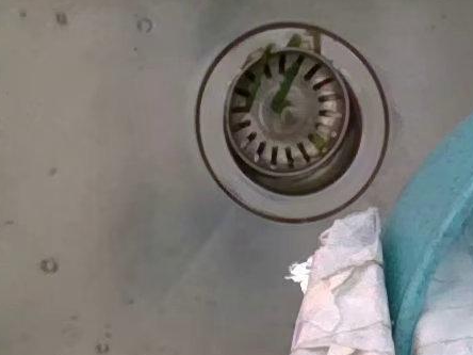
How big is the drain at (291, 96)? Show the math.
Real size ≈ 11.4 cm
Edge pixels: (291, 23), (291, 221)
Size in pixels = 221 − 23 = 198 px
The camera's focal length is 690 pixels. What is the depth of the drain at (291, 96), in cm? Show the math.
Depth = focal length × real size ÷ size in pixels = 690 × 11.4 ÷ 198 = 39.7 cm
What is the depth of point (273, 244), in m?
0.41
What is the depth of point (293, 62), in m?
0.40
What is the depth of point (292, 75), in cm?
40.2
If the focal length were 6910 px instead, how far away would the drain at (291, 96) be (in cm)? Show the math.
Depth = focal length × real size ÷ size in pixels = 6910 × 11.4 ÷ 198 = 397.8 cm
